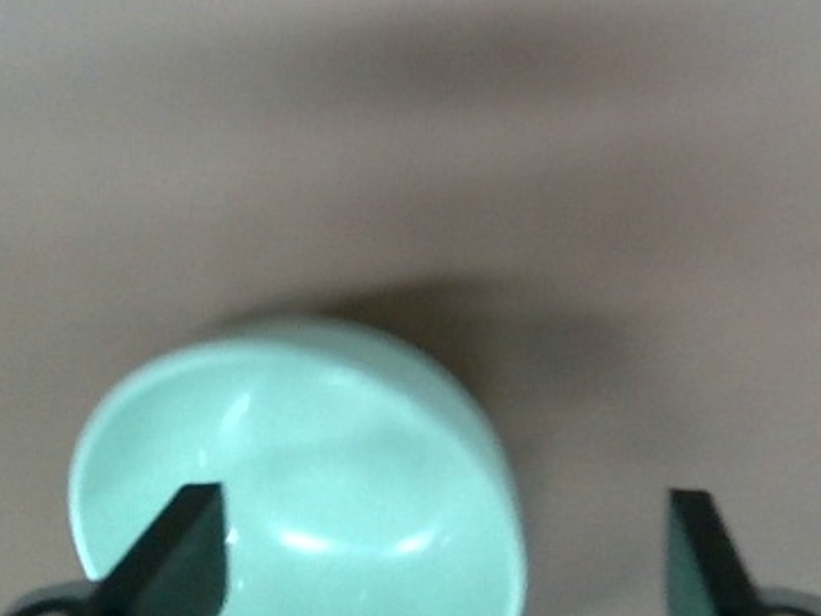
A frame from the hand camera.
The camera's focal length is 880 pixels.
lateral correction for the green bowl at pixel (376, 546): left
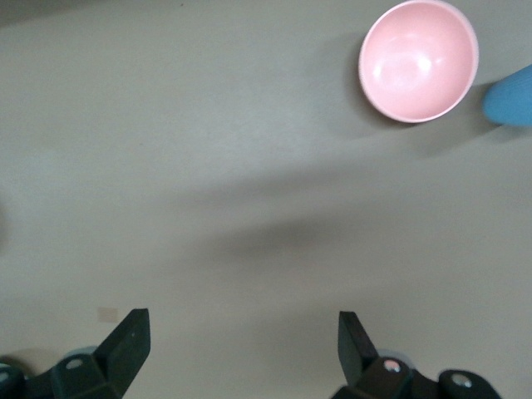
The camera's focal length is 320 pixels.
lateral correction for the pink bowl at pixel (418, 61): right
